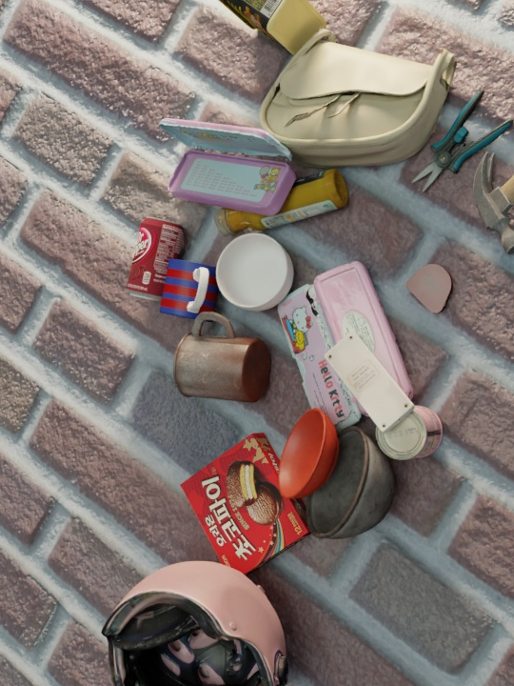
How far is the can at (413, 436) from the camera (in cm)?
109.3
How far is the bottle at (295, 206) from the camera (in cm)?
119.2
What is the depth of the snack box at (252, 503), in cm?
119.0
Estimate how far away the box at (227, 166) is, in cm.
117.4
